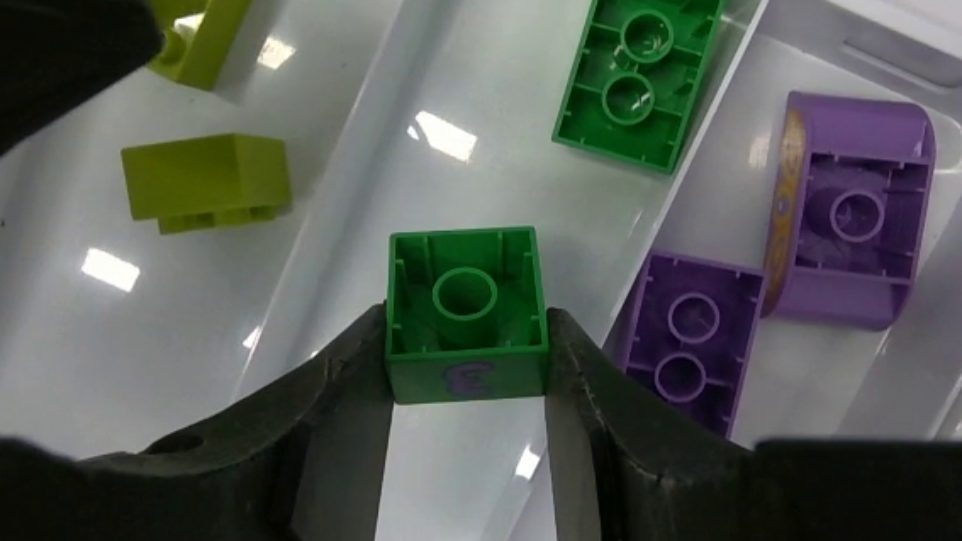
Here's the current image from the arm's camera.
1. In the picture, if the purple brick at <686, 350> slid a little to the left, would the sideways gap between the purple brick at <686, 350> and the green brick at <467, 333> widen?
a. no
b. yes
a
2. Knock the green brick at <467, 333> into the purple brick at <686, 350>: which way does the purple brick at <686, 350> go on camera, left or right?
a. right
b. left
a
